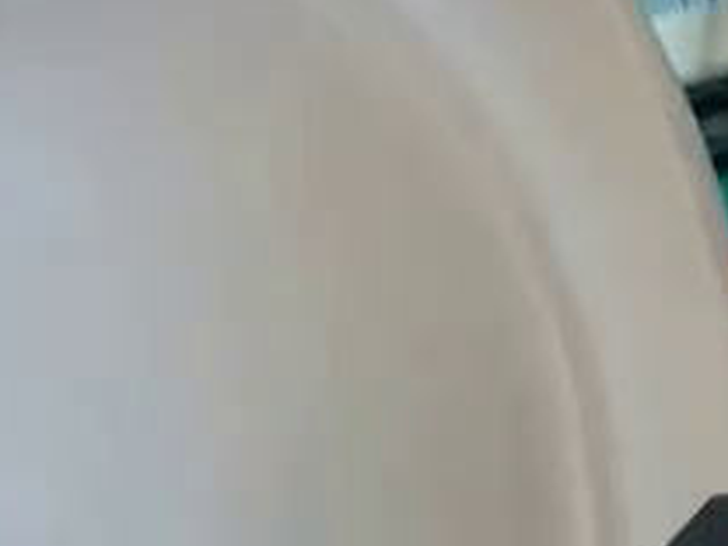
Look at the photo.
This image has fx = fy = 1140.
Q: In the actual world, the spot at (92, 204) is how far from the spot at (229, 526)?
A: 5 centimeters.
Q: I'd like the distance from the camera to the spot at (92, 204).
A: 17 centimeters.
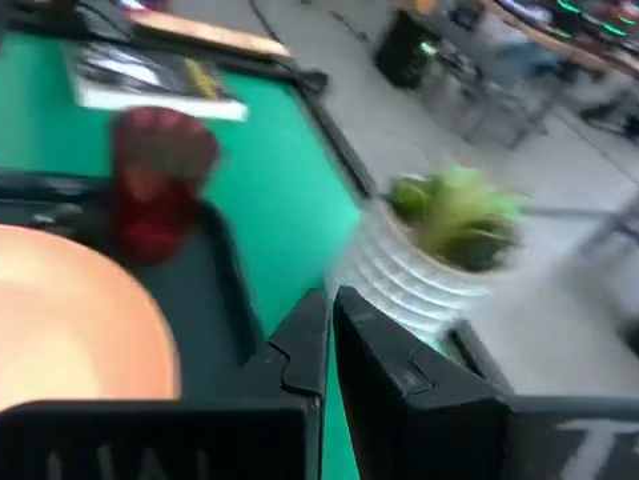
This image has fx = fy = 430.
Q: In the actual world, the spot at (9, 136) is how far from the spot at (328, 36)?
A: 378 centimeters.
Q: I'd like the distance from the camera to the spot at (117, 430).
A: 3 centimeters.
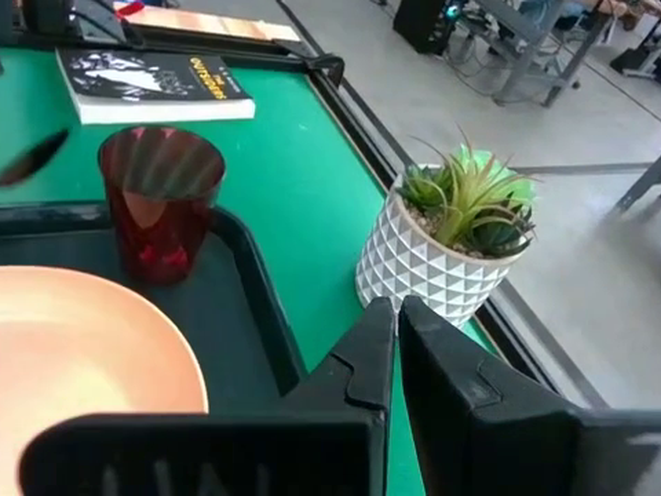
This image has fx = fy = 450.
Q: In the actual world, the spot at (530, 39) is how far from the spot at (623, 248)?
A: 169 centimeters.
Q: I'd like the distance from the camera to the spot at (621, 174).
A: 288 centimeters.
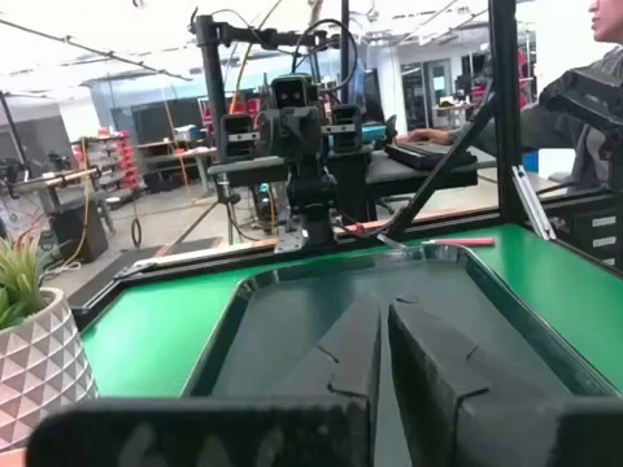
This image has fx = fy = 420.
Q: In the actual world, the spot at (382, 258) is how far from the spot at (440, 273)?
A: 11 centimeters.
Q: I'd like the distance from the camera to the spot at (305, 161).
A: 73 centimeters.
